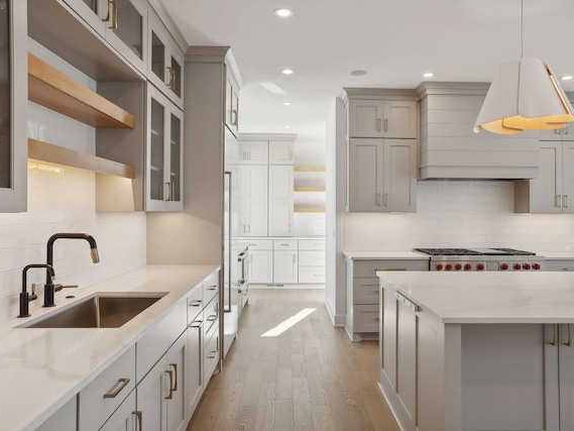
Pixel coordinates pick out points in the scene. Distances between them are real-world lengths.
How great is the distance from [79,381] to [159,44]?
90.3 inches

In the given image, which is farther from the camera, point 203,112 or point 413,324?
point 203,112

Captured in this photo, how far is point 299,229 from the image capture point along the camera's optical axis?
25.0ft

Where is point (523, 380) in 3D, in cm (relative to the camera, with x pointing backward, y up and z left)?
(-190, -75, -108)

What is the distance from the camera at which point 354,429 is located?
253cm

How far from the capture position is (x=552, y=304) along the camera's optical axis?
1.92 meters

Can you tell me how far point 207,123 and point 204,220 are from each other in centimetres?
78

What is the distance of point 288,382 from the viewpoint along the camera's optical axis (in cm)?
326

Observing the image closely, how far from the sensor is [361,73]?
12.9ft

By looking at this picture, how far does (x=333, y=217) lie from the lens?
493cm

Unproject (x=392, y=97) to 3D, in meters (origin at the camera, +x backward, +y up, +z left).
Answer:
(-4.46, 1.25, -1.13)

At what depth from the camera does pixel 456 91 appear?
4.21 metres

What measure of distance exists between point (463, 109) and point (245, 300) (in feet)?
11.8

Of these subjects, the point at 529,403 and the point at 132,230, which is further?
the point at 132,230

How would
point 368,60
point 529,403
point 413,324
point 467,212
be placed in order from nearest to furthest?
point 529,403 → point 413,324 → point 368,60 → point 467,212

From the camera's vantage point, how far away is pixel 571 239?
483cm

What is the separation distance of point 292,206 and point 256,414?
4627mm

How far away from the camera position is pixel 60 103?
1.99m

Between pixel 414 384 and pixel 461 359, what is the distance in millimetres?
431

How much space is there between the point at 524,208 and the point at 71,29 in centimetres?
456

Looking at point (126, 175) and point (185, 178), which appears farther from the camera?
point (185, 178)

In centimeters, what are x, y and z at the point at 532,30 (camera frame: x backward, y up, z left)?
(-295, 131, -174)

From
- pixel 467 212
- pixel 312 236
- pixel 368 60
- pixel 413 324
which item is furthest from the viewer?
pixel 312 236
